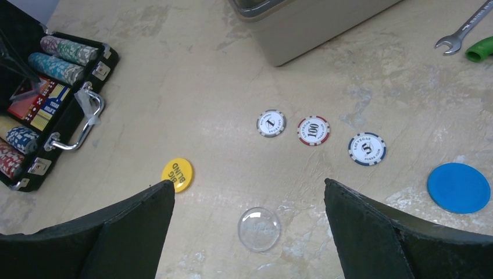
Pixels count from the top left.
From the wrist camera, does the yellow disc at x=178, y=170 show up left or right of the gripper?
Left.
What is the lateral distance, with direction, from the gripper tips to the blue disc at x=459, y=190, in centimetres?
20.7 centimetres right.
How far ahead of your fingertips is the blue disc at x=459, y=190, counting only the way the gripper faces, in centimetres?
5.2 centimetres.
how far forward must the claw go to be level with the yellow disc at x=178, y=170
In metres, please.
0.135 metres.
